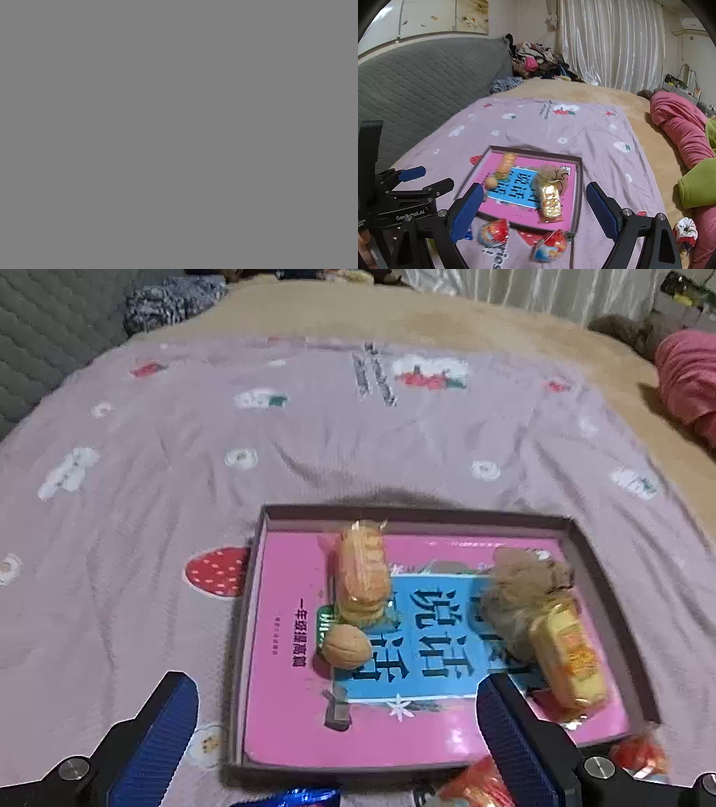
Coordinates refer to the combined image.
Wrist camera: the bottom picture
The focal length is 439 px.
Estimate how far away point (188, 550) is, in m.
0.368
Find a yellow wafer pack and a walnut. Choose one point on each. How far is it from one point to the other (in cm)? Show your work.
Yellow wafer pack: at (572, 657), depth ≈ 26.9 cm
Walnut: at (347, 646), depth ≈ 28.5 cm
Difference across the image ≈ 15.7 cm
Depth difference = 28.5 − 26.9 = 1.6 cm
Straight-line distance = √(difference across the image² + depth difference²) = √(15.7² + 1.6²) = 15.8 cm
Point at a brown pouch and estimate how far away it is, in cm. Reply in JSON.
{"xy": [525, 590], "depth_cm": 31.1}
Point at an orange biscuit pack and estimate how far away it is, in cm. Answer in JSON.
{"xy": [363, 572], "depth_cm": 33.1}
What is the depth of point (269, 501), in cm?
41.6
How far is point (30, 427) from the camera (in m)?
0.483
